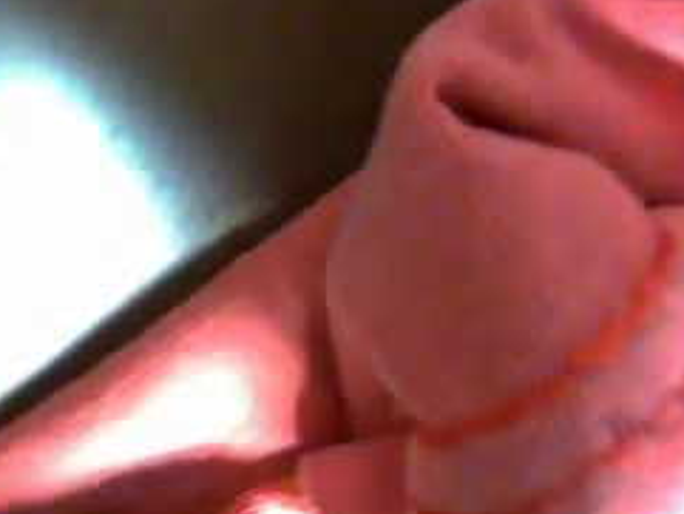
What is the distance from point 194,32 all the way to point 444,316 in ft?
0.095

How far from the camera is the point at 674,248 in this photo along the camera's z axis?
0.248ft

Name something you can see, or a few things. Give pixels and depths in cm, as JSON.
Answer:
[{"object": "shirt", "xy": [600, 370], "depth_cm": 7.1}]

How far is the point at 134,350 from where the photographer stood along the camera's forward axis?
8.3 cm

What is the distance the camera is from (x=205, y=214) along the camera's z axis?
80 mm

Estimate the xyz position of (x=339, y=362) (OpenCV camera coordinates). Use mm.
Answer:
(-1, 9, 82)

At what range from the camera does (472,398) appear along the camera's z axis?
7.2 cm

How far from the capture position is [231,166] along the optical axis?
7.8 centimetres

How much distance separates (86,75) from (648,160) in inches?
1.80

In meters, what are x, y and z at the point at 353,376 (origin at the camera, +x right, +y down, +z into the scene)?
(0.001, 0.010, 0.081)

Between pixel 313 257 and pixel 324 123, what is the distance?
1.1 centimetres

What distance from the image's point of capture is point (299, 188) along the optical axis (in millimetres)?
82

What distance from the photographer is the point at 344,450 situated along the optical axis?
82 millimetres

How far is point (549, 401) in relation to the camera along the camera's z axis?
7.1 centimetres

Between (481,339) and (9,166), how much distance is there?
0.039 meters
